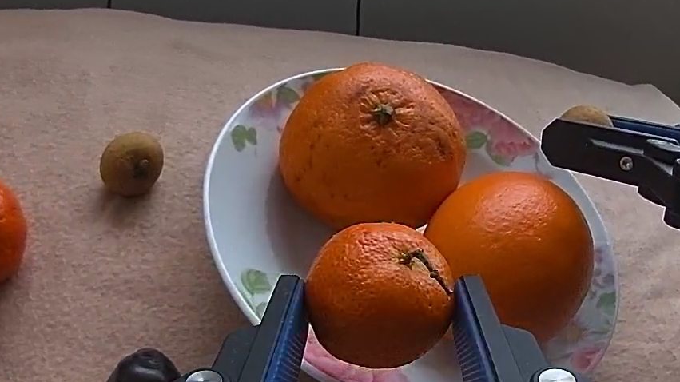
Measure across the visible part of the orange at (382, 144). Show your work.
True size ~ 7.1 cm
Edge pixels: (278, 147), (464, 143)
Size in pixels = sqrt((464 - 278)**2 + (147 - 143)**2) = 186 px
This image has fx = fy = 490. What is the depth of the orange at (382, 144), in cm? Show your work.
Distance = focal length * true size / size in pixels = 490 * 7.1 / 186 = 18.7 cm
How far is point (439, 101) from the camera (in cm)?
19.4
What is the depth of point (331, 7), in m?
0.47
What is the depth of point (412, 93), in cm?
18.6
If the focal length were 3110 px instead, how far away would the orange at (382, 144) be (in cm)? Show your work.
Distance = focal length * true size / size in pixels = 3110 * 7.1 / 186 = 118.7 cm
